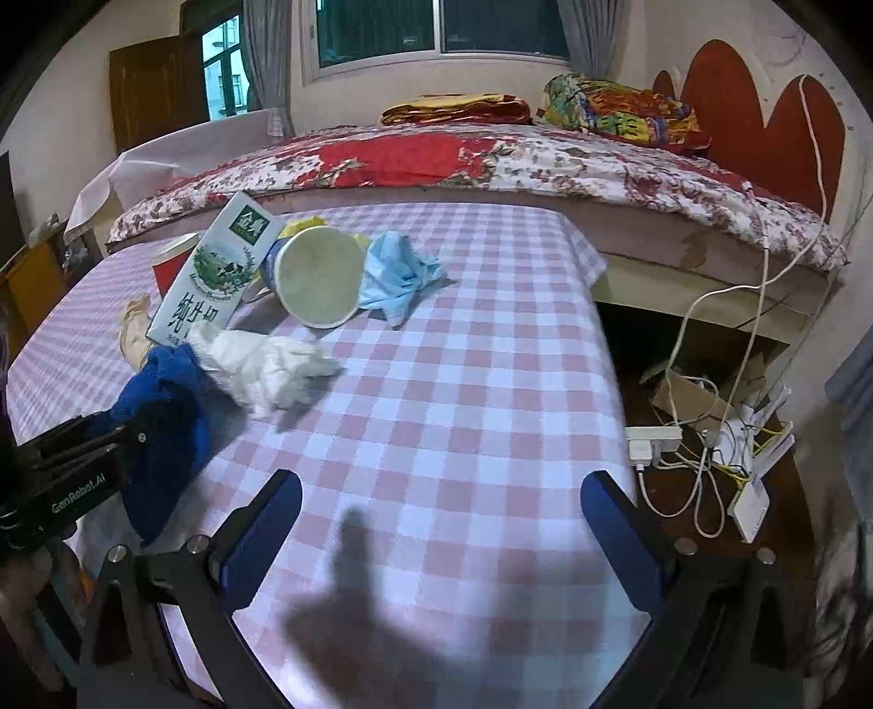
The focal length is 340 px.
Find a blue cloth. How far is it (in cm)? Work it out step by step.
Position in the image: (395, 271)
Edges: (368, 309), (413, 250)
Span in the image = √((413 - 368)² + (309 - 250)²) = 74 px
Physical span ≈ 5.2 cm
Distance from the camera = focal length × physical span / span in the image = 340 × 5.2 / 74 = 23.9 cm
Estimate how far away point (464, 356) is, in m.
0.200
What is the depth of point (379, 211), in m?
0.414
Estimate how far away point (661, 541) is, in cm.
6.4
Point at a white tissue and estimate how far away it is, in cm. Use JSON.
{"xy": [265, 372], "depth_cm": 16.1}
